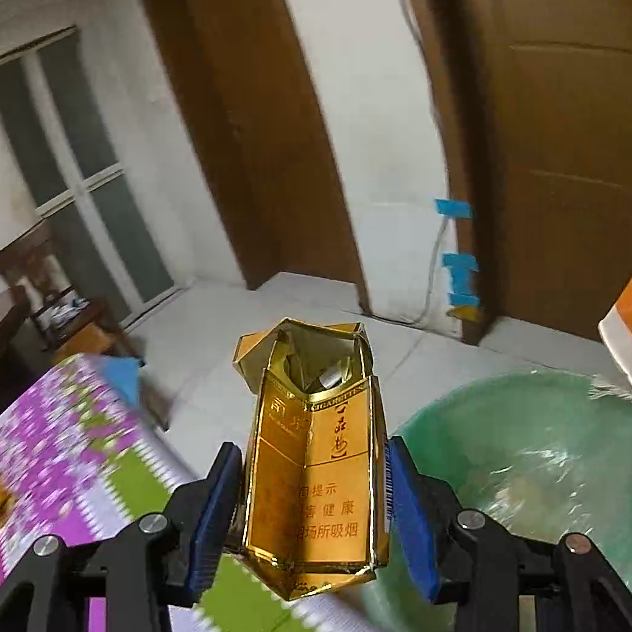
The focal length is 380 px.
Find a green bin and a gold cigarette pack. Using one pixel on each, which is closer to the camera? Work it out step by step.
Green bin: pixel (584, 464), depth ≈ 26.9 cm
Gold cigarette pack: pixel (313, 464), depth ≈ 11.5 cm
Comparison: 11.5 < 26.9
Answer: gold cigarette pack
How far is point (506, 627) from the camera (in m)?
0.045
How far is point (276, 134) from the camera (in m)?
1.597
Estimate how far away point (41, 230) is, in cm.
161.5
